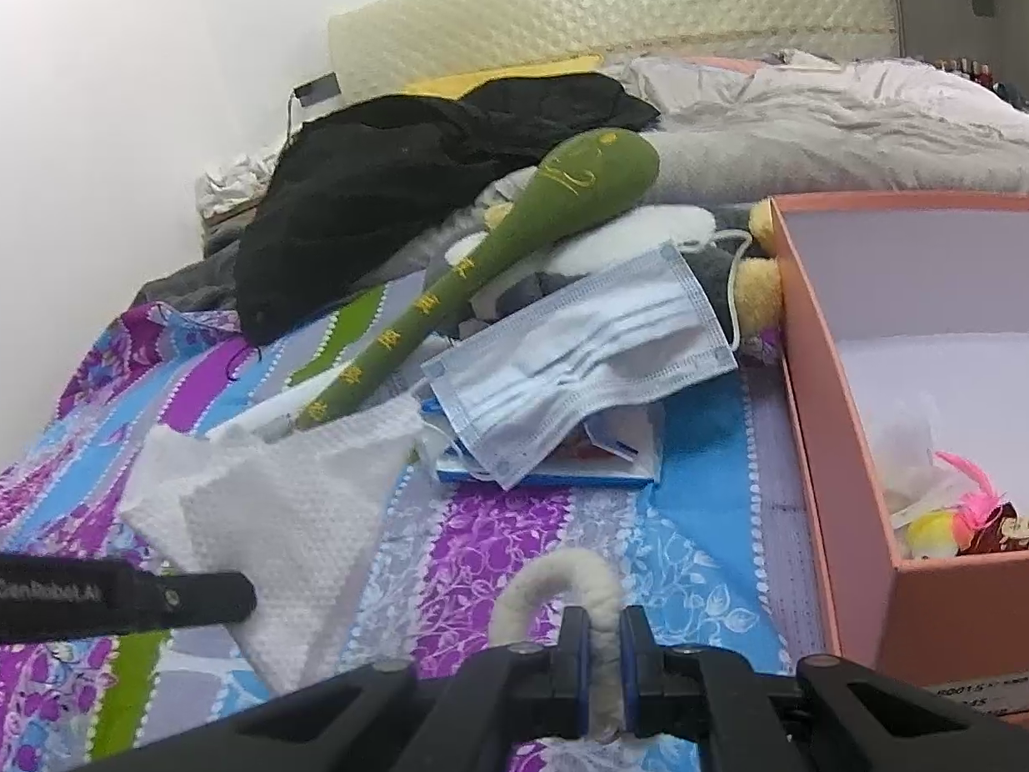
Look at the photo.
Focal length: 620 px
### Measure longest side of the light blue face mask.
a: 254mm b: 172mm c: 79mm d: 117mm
b

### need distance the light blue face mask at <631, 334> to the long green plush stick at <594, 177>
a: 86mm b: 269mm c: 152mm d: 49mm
c

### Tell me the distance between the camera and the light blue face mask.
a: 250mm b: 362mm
b

